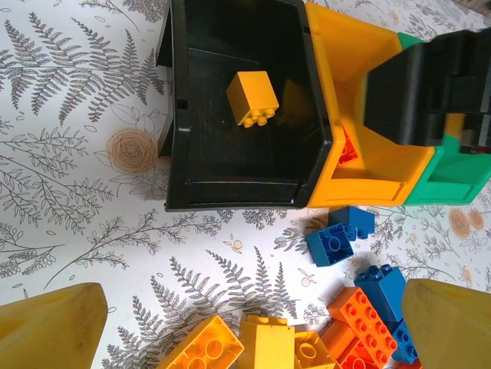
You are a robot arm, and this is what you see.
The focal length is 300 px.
Of the two, the black rectangular plastic bin near (227, 164) and the orange-yellow plastic bin near (351, 46), the farther is the orange-yellow plastic bin.
In reality, the yellow brick near (251, 96) is 4.2 centimetres wide.
